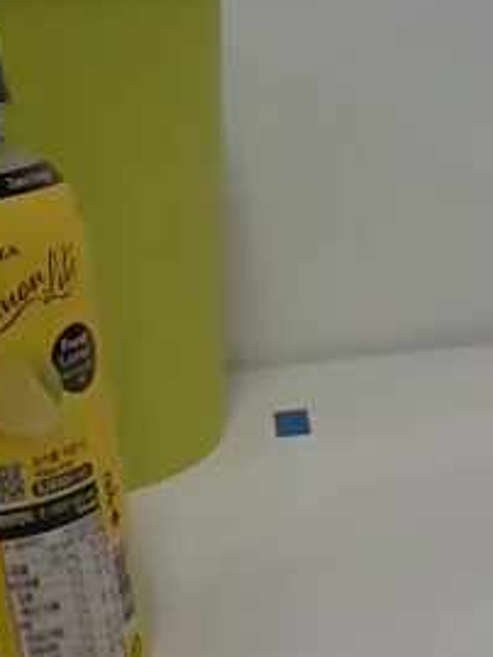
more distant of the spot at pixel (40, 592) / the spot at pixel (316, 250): The spot at pixel (316, 250)
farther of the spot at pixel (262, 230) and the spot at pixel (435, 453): The spot at pixel (262, 230)
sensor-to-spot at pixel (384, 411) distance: 53.2 cm
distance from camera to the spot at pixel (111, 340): 43.9 cm
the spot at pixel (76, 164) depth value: 41.1 cm
